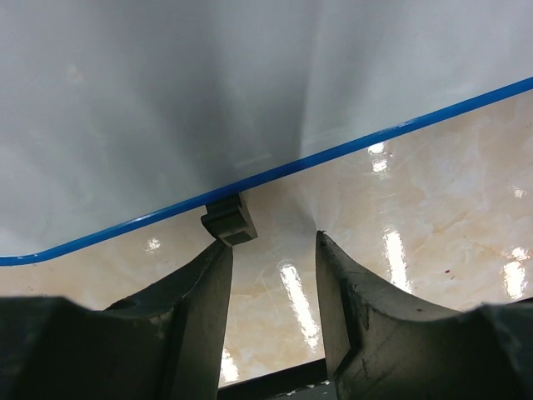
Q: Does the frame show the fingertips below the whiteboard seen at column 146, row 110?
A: yes
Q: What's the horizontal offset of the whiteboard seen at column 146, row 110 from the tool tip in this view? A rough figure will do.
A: left by 5 centimeters
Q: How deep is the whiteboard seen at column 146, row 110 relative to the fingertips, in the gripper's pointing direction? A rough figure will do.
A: ~2 centimeters
